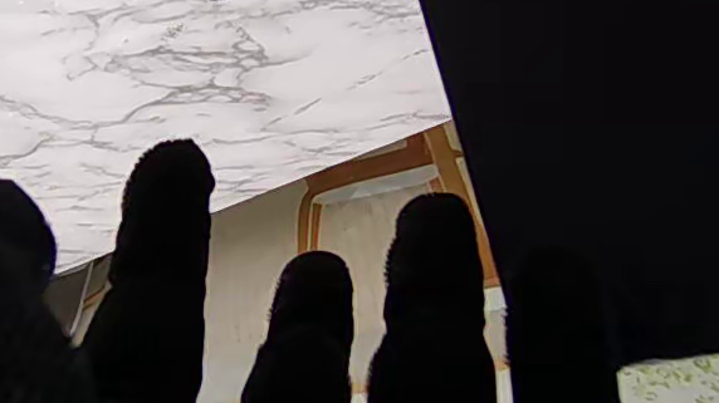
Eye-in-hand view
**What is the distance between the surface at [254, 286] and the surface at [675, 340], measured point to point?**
About 21.8 inches apart.

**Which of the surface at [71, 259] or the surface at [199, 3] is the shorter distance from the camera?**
Looks like the surface at [199, 3].

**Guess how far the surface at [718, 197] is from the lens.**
Looks like 5.8 inches.

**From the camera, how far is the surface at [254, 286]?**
26.6 inches.

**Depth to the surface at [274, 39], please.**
11.6 inches.

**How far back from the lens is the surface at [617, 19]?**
Around 6.1 inches.

